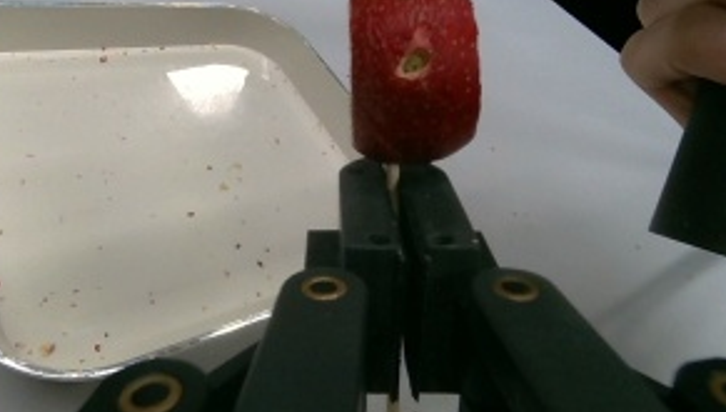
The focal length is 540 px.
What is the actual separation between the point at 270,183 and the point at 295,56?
0.254 ft

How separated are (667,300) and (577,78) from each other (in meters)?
0.190

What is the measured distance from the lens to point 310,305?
6.8cm

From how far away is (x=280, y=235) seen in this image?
0.187 metres

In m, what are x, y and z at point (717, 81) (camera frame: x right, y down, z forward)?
(0.076, -0.027, 0.119)

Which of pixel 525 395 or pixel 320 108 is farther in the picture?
pixel 320 108

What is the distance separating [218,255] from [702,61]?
13.9 cm

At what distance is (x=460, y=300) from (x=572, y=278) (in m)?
0.180

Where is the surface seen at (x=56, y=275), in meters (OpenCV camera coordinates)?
(-0.086, 0.020, 0.148)

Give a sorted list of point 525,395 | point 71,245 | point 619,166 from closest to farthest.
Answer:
1. point 525,395
2. point 71,245
3. point 619,166

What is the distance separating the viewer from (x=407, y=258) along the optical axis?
84 mm

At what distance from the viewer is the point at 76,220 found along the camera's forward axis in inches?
6.33

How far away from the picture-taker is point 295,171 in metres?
0.212

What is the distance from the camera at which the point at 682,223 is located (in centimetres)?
12.6

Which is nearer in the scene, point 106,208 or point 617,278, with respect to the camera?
point 106,208

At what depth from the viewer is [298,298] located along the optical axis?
0.227 ft

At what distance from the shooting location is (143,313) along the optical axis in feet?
0.495

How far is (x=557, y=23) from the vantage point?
17.77 inches

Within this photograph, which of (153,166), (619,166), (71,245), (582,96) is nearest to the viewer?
(71,245)

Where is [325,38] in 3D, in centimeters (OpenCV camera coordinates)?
(-2.1, -9.3, 29.5)

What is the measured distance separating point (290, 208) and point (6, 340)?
97 millimetres

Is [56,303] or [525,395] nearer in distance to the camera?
[525,395]

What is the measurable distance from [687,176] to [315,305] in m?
0.100
